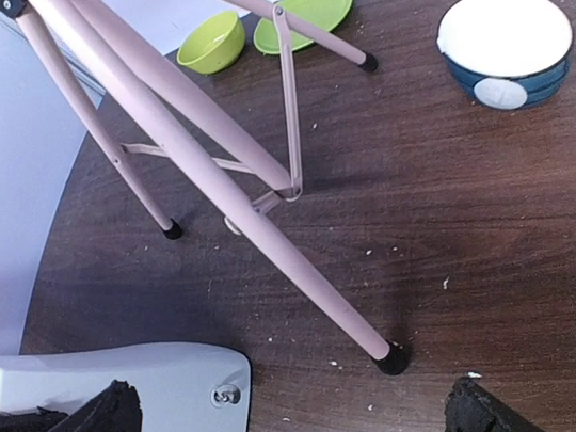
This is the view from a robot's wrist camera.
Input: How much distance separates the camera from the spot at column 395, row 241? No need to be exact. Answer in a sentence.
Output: It's roughly 272 millimetres from the lens.
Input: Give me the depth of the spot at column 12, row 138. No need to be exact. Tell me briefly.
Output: 599 millimetres or so.
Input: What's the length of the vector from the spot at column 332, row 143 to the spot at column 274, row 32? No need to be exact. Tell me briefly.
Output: roughly 235 millimetres
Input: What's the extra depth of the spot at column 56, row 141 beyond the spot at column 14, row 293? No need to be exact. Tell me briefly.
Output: Around 120 millimetres, I think.
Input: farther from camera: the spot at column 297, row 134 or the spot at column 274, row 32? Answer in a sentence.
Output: The spot at column 274, row 32 is further.
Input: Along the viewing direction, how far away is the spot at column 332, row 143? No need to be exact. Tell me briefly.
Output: Roughly 343 millimetres.
